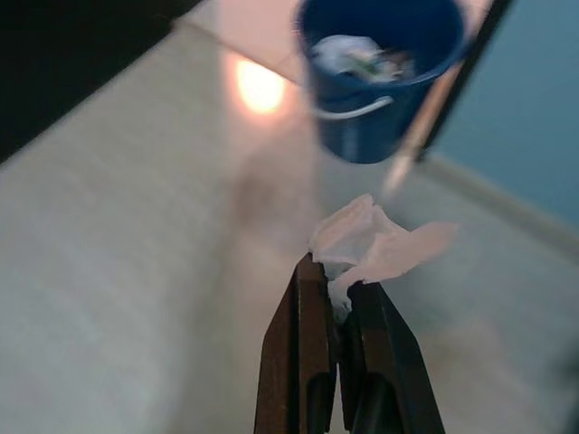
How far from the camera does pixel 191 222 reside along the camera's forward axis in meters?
0.805

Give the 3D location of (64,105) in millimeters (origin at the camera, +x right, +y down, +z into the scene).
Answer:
(-573, -266, 903)

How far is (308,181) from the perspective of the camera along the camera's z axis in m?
0.819

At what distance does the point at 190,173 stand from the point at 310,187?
283mm

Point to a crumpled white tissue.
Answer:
(372, 242)

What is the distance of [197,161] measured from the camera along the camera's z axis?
2.800 feet

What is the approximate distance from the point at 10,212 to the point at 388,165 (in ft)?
2.937

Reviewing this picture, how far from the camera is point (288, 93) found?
2.985 ft

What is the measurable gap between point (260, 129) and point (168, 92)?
0.902 ft

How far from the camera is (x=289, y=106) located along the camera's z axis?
2.938ft

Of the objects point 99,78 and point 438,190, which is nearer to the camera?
point 438,190

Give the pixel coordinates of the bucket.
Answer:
(370,136)

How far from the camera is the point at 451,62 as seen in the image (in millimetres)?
531

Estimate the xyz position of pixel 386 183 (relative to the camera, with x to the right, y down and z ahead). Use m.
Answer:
(0.210, -0.061, 0.806)

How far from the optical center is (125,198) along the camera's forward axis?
2.742ft

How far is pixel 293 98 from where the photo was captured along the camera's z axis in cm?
90.4

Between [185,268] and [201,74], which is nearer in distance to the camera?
[185,268]

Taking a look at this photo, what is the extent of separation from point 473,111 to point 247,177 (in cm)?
47.4
